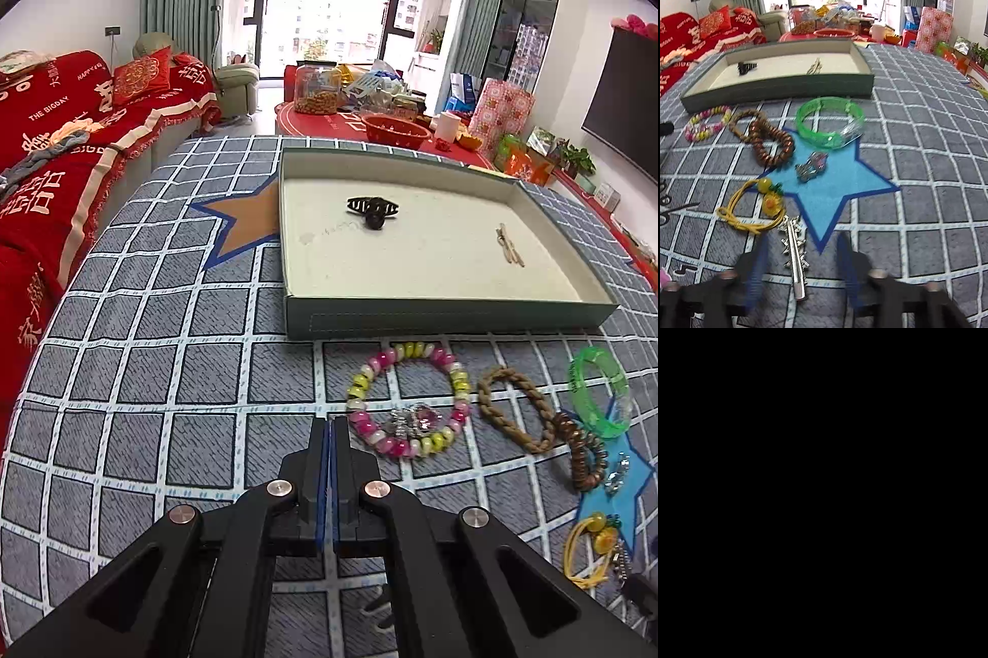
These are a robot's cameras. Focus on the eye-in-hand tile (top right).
Set the gripper width for the silver brooch at (812, 166): how wide is it? Give it in inches.

0.7 inches.

What's the as-the-crow-flies distance from the silver brooch at (812, 166) to the silver hair clip at (796, 254)?
(A) 0.8 inches
(B) 1.9 inches
(C) 1.3 inches
(D) 3.0 inches

D

Depth to the silver brooch at (812, 166), please.
(A) 11.4 inches
(B) 20.1 inches
(C) 6.5 inches
(D) 3.7 inches

C

